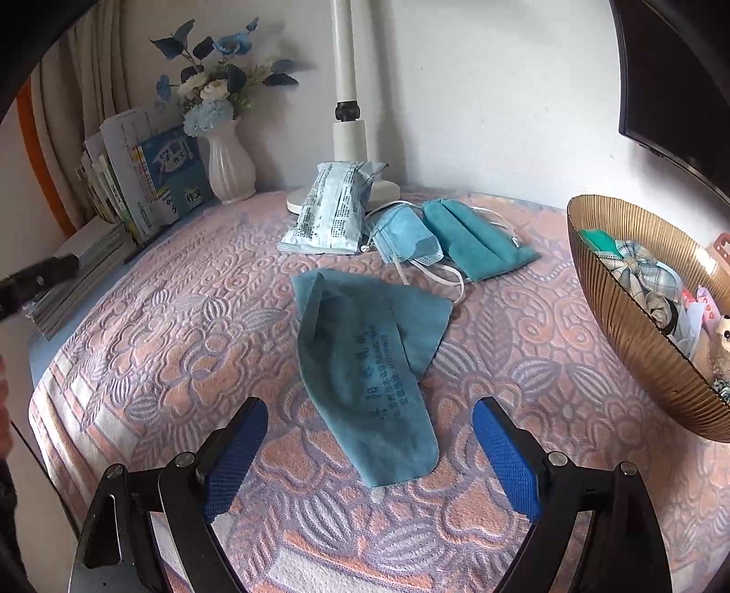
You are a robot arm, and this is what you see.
[request] Could you estimate how far the point at (551, 287) is from the camera?
(A) 7.9 inches
(B) 15.6 inches
(C) 4.0 inches
(D) 31.0 inches
[reply] A
[request] The point at (315, 252) vs the point at (328, 132): is the first one farther from the camera?
(A) Yes
(B) No
[reply] B
[request] Quick one: depth of the point at (318, 389)?
(A) 3.9 inches
(B) 9.2 inches
(C) 6.0 inches
[reply] C
[request] How far back from the lens is the point at (472, 372)?
(A) 6.1 inches
(B) 12.5 inches
[reply] A
[request] distance from camera to the point at (418, 442)?
(A) 2.7 inches
(B) 5.1 inches
[reply] B
[request] I'd like the distance from the camera to the point at (195, 290).
(A) 9.7 inches
(B) 6.0 inches
(C) 15.7 inches
(D) 3.7 inches
[reply] A
[request] Give an estimate of the distance between the point at (551, 287) and the point at (315, 252).
(A) 8.7 inches
(B) 5.4 inches
[reply] A
